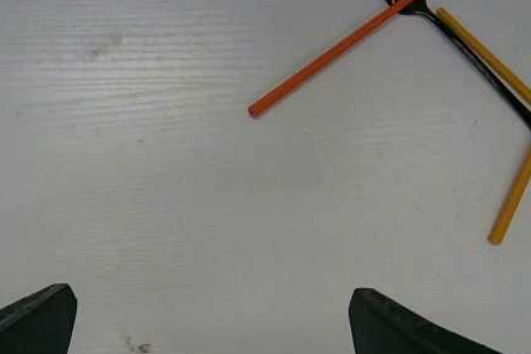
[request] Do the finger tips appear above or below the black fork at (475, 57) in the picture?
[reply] below
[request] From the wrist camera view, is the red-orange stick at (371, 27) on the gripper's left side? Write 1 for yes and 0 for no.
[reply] 0
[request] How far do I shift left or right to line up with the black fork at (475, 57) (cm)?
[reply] right by 15.8 cm
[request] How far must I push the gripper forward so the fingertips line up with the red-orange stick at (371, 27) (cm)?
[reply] about 20.6 cm
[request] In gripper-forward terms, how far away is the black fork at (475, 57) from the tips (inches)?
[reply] about 7.7 in
